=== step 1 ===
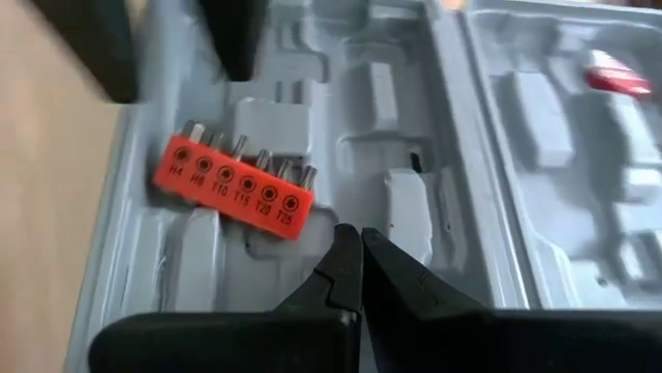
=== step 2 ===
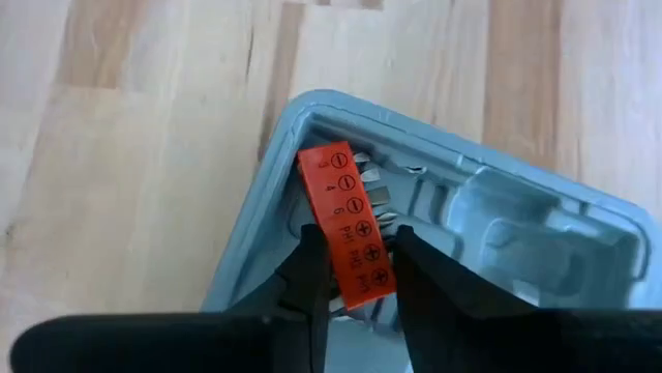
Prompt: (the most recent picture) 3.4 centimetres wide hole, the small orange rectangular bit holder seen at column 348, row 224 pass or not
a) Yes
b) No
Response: a)

